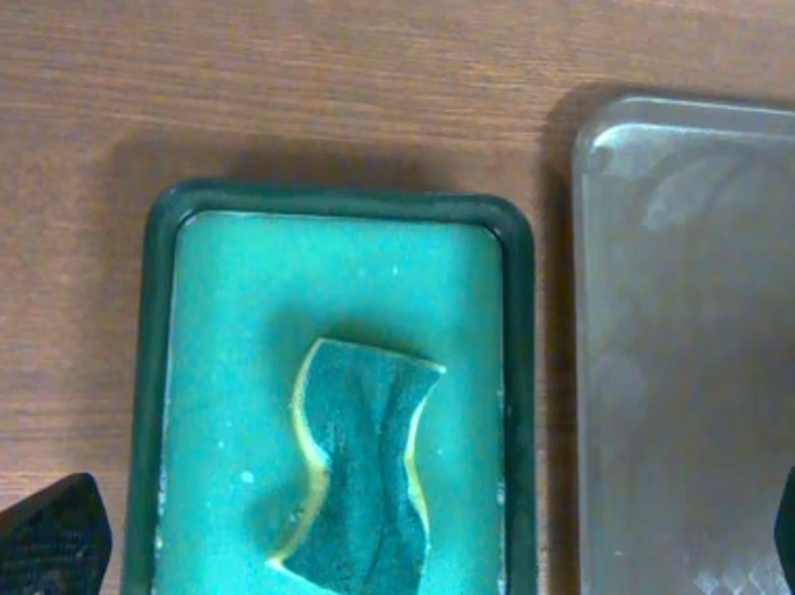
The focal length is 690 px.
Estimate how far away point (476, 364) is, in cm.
37.1
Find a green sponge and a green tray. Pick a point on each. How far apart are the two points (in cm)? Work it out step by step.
Green sponge: at (354, 549), depth ≈ 31.8 cm
Green tray: at (196, 196), depth ≈ 34.1 cm
Offset in the image plane ≈ 18.7 cm
Depth offset = 34.1 - 31.8 = 2.3 cm
Straight-line distance = √(offset in the image plane² + depth offset²) = √(18.7² + 2.3²) = 18.8 cm
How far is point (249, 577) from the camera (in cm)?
33.1
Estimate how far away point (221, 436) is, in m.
0.341
